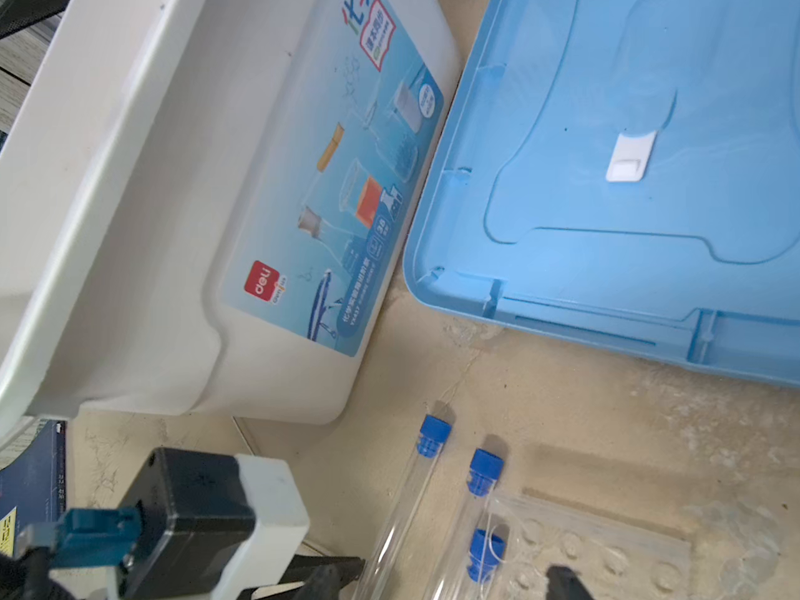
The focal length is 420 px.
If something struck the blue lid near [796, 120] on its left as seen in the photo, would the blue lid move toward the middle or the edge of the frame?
the edge

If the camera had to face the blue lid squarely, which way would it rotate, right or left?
right

